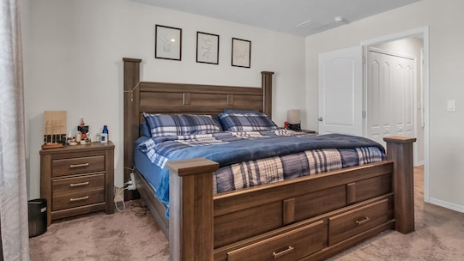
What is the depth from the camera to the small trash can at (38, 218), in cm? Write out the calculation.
Opposite edges: (36, 198), (37, 236)
Physical size parallel to the image plane ≈ 31.3 cm
Size in the image = √((37 - 36)² + (236 - 198)²) = 38 px
Focal length ≈ 270 px
Depth = focal length × physical size / size in the image = 270 × 31.3 / 38 = 222.4 cm
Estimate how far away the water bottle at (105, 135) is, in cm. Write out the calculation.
Opposite edges: (104, 124), (104, 143)
Physical size parallel to the image plane ≈ 19.7 cm
Size in the image = 143 - 124 = 19 px
Depth = focal length × physical size / size in the image = 270 × 19.7 / 19 = 279.9 cm
